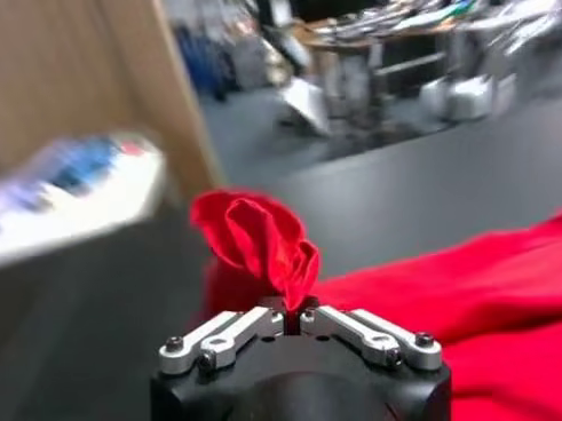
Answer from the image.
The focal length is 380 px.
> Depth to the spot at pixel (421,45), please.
138.9 inches
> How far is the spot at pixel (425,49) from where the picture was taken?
139.0 inches
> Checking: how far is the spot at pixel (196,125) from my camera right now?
38.2 inches
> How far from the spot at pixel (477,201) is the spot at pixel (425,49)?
142.4 inches
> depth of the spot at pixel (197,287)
16.0 inches
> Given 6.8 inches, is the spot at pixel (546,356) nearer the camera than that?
no
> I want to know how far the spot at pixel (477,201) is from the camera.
16.7 inches
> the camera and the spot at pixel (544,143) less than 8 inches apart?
no
